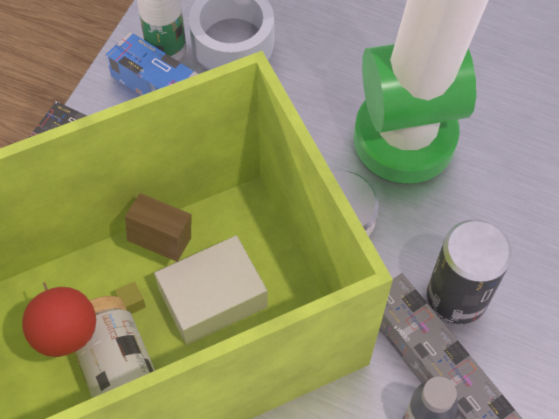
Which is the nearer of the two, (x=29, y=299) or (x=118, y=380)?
(x=118, y=380)

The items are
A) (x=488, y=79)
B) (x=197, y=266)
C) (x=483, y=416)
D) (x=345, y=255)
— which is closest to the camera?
(x=345, y=255)

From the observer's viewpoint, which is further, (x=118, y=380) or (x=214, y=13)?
(x=214, y=13)

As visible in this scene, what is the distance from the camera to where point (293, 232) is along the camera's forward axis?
1.035 metres

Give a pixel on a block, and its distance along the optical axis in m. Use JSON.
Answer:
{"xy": [131, 298], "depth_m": 0.997}

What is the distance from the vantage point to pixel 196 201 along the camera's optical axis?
1073 mm

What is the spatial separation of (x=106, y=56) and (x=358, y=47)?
0.307 meters

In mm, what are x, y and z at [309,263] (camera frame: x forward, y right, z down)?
(1021, 32, 57)

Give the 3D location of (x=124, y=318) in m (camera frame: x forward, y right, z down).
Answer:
(0.950, -0.154, 0.108)

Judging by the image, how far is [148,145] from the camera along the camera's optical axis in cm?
93.5

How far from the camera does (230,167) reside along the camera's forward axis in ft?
3.421

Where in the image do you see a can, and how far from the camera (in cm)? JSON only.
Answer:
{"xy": [468, 271], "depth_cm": 90.8}

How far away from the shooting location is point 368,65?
1012 millimetres

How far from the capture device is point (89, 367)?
0.925 meters

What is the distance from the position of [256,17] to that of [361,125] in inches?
8.16

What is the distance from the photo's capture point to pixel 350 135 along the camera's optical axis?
1121 mm

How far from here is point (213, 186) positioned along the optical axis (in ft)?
3.484

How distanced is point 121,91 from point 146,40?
67mm

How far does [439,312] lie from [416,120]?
0.203m
